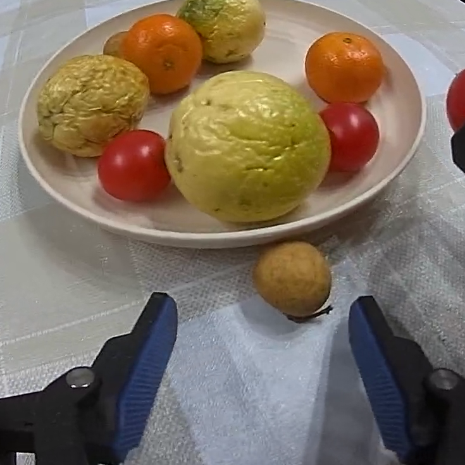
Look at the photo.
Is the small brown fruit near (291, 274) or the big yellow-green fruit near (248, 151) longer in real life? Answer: big yellow-green fruit
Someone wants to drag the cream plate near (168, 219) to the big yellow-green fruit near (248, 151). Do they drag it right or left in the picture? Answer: right
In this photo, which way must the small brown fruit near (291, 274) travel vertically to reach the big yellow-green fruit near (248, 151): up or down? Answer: up
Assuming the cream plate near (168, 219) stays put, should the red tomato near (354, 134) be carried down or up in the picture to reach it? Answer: down
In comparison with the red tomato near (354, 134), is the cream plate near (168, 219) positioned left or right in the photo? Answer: left
